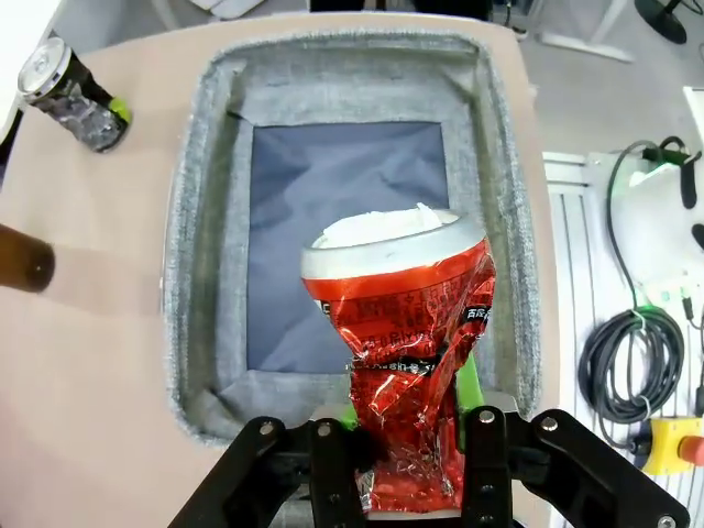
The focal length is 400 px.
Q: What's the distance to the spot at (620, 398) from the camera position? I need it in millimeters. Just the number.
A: 387
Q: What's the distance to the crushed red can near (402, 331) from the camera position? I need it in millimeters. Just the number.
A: 100
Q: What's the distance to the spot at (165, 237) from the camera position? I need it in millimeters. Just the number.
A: 320
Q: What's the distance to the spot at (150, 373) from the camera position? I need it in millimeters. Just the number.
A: 296
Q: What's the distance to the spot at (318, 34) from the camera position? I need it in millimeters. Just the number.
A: 263
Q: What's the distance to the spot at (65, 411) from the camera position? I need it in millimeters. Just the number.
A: 289
